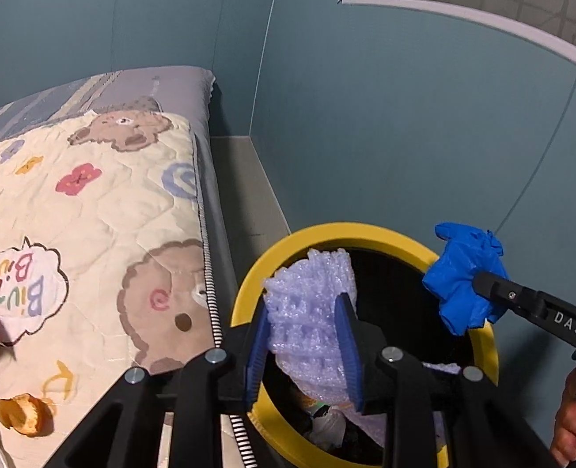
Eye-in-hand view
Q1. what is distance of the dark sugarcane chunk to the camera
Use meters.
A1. not in view

Q2. closer to camera: the point at x=304, y=270 or the blue bag?
A2. the point at x=304, y=270

